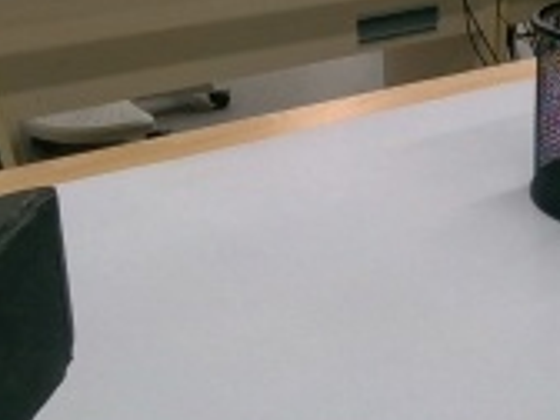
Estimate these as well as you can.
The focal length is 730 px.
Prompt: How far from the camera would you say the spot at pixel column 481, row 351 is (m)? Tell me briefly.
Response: The range from the camera to the spot at pixel column 481, row 351 is 0.282 m.

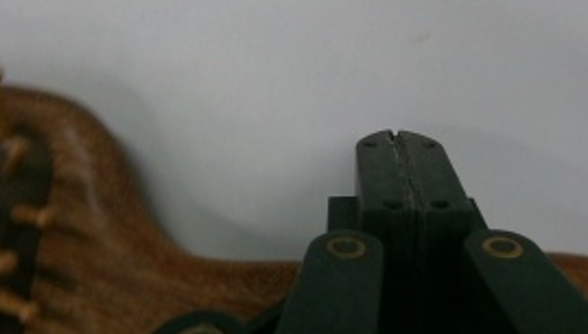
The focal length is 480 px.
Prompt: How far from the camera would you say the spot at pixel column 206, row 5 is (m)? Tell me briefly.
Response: The range from the camera to the spot at pixel column 206, row 5 is 0.121 m.

